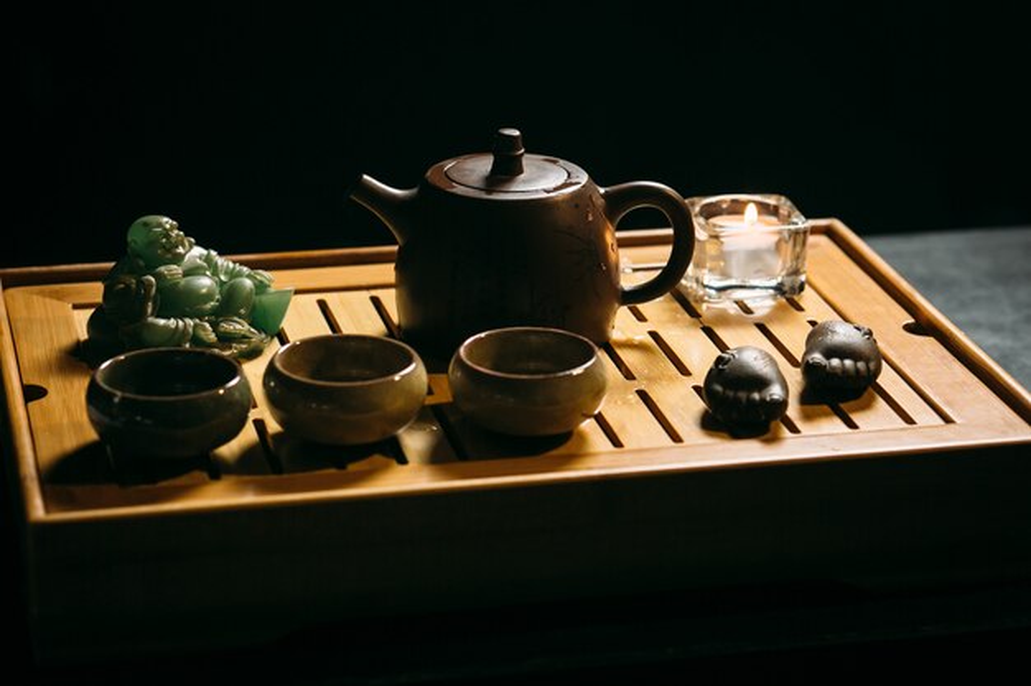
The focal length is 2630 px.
Query: I want to know how far the glass candle holder near (746,247) is from the camera. No need to be exact. Don't use digits.
Result: One thousand two hundred seventy-eight millimetres.
Query: Of the two, the ceramic tea cup near (168,402) and point (303,48), which is closest to the camera?
Result: The ceramic tea cup near (168,402).
Query: Estimate depth: the teapot near (514,244). No need to be exact. Don't use digits.
Result: One thousand one hundred sixty-seven millimetres.
Query: How far away does the teapot lid near (509,168) sit from the point where this was shot? No need to be exact. Don't use digits.
Result: One thousand one hundred eighty-six millimetres.
Query: If I drew a straight line from the ceramic tea cup near (168,402) to the teapot lid near (509,168), how long would it be? No need to be exact. Don't use digits.
Result: Two hundred fourteen millimetres.
Query: Depth order question: does point (290,38) come after point (470,194) going away from the camera?
Result: Yep.
Query: Could you check if point (163,288) is closer to the camera than 900 millimetres?
Result: Nope.
